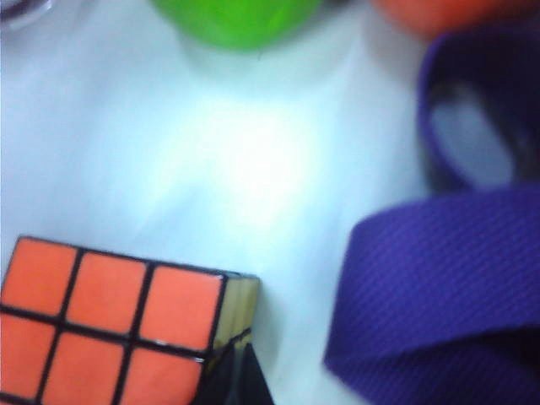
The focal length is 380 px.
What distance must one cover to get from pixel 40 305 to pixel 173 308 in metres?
0.033

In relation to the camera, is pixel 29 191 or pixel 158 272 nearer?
pixel 158 272

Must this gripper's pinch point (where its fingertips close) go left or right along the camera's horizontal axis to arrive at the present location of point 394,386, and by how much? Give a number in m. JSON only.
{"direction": "right", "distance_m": 0.039}

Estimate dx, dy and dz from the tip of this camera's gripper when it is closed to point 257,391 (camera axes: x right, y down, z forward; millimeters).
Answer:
(5, 2, -17)

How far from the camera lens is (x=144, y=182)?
0.164m

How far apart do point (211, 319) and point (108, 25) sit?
6.23 inches

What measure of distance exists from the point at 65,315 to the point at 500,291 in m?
0.100

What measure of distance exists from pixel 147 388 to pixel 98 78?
144 mm

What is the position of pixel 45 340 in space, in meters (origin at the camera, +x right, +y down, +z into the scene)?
(-0.055, 0.033, 0.092)

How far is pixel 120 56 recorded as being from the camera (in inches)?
7.05

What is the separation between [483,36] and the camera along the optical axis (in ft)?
0.428

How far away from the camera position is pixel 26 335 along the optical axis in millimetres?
93

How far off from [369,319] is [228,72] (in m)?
0.124

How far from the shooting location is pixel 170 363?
0.089 metres

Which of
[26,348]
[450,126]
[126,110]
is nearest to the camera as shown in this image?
[26,348]

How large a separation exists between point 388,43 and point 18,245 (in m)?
0.153

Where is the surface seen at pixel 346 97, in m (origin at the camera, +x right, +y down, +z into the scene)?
(0.030, -0.044, 0.161)

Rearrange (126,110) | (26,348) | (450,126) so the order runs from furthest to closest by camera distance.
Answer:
1. (126,110)
2. (450,126)
3. (26,348)

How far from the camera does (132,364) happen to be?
88mm

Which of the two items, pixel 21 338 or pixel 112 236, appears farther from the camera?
pixel 112 236

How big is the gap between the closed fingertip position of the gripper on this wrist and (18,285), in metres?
0.057

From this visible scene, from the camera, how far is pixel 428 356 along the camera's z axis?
97 mm

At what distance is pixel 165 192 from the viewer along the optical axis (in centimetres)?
16.1

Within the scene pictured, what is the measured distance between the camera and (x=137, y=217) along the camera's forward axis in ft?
0.526

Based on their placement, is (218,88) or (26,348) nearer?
(26,348)

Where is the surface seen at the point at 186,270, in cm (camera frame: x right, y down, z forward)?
(-2.2, 1.7, 9.4)
